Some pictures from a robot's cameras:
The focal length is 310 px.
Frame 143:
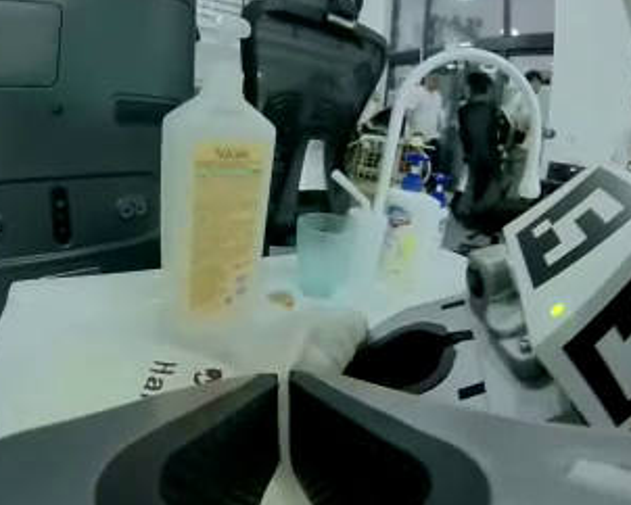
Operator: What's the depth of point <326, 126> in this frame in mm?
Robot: 941 millimeters
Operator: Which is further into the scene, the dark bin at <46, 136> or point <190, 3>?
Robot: point <190, 3>
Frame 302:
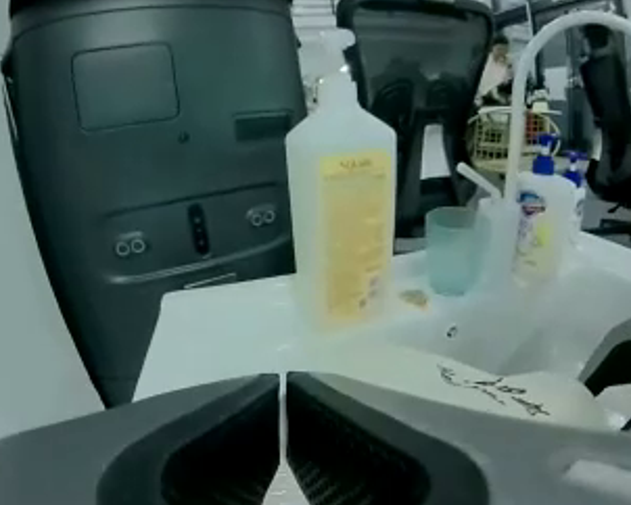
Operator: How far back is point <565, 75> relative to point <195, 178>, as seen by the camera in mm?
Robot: 2950 millimeters
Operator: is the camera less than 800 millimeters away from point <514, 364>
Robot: yes
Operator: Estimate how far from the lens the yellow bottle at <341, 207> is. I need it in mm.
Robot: 286 millimeters
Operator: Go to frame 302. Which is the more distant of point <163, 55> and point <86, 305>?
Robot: point <86, 305>
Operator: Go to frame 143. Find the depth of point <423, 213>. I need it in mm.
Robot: 443 millimeters
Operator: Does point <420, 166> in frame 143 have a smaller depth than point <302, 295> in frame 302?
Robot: no
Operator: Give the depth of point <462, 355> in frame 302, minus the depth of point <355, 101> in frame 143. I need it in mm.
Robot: -572 millimeters
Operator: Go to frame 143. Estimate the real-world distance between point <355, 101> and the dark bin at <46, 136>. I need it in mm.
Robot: 886 millimeters
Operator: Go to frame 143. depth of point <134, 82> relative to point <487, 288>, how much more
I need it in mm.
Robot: 263 millimeters
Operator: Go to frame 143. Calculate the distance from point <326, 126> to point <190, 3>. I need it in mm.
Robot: 564 millimeters
